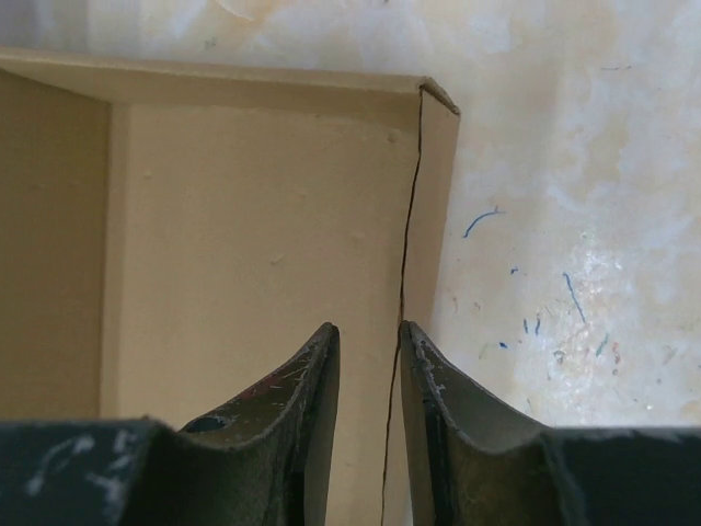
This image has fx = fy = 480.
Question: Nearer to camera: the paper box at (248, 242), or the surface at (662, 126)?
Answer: The surface at (662, 126)

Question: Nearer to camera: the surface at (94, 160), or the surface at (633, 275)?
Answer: The surface at (633, 275)

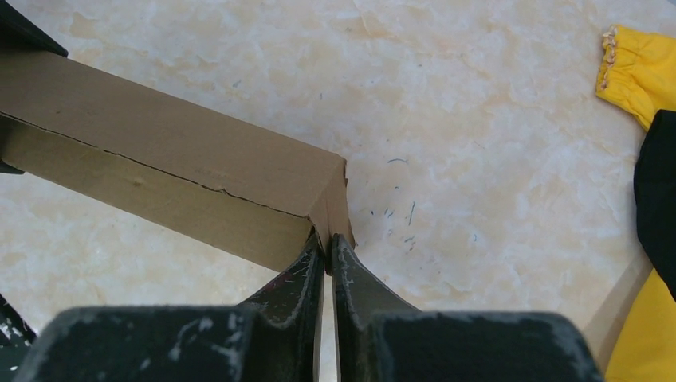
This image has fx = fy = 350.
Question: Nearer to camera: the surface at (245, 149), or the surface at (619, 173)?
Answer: The surface at (245, 149)

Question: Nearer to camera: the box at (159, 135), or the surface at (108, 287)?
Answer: The box at (159, 135)

